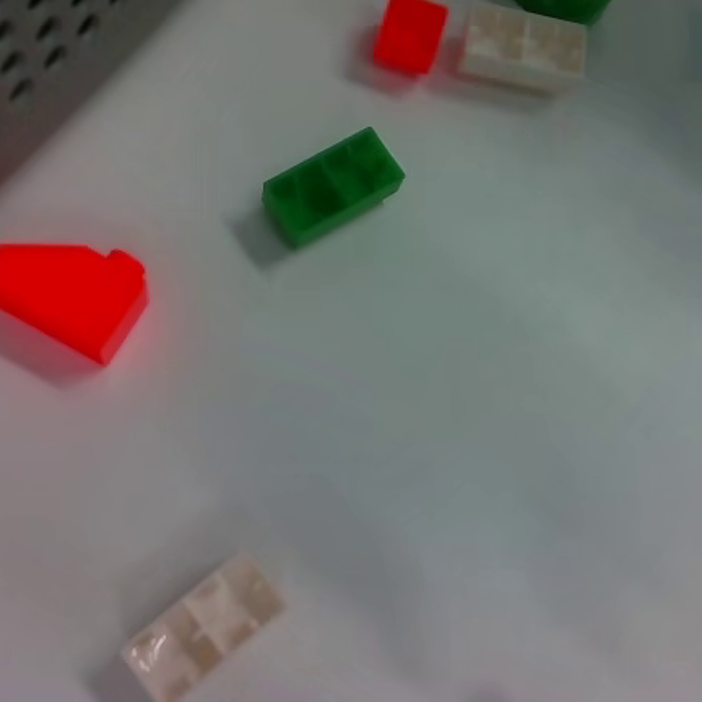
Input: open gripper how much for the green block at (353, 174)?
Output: Around 0.017 m, I'd say.
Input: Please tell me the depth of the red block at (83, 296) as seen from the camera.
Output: Its depth is about 0.219 m.
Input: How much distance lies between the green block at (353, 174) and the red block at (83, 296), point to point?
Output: My estimate is 0.071 m.
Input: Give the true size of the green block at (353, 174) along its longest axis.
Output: It's 0.033 m long.
